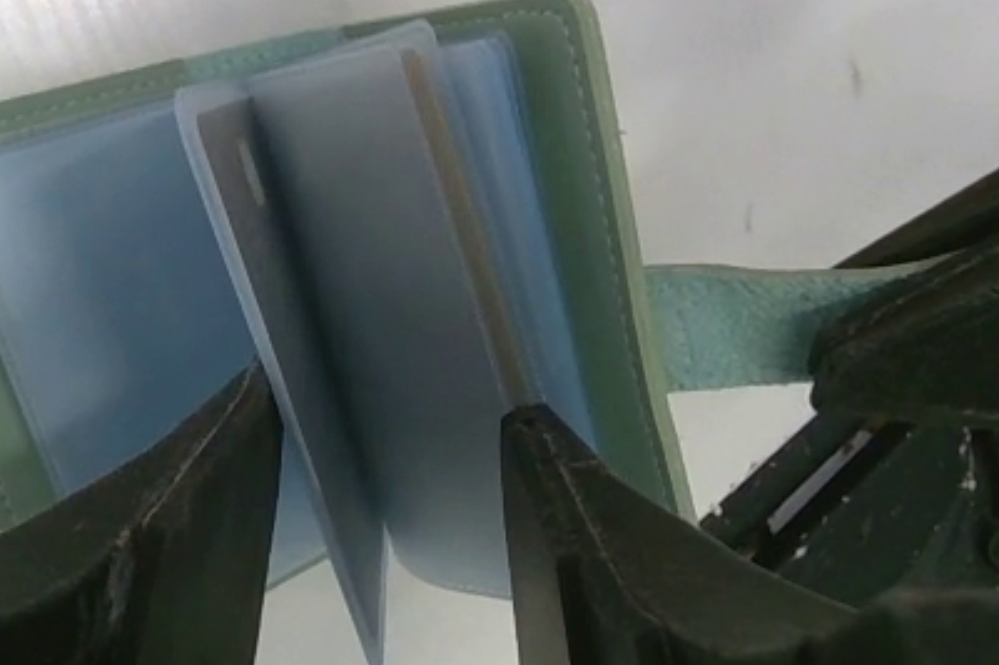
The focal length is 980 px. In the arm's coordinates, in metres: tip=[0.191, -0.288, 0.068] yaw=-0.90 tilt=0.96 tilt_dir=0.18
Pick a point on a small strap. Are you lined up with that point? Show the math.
Small strap: at (736, 325)
Spot straight below the gripper: (339, 412)
Offset right in the picture ≈ 0.036 m
Offset up in the picture ≈ 0.016 m
Picture right, in the arm's axes = (cos(yaw), sin(yaw)) = (cos(-0.90), sin(-0.90)) = (0.622, -0.783)
Picture up, in the arm's axes = (-sin(yaw), cos(yaw)) = (0.783, 0.622)
Move = offset right · picture right + offset up · picture up = 0.036 · (0.622, -0.783) + 0.016 · (0.783, 0.622) = (0.035, -0.018) m
Target = tip + move = (0.191, -0.288) + (0.035, -0.018) = (0.226, -0.306) m
Length of the move = √(0.035² + (-0.018)²) = 0.039 m
Lined up (within 0.02 m)? 0.039 ≥ 0.02, so no
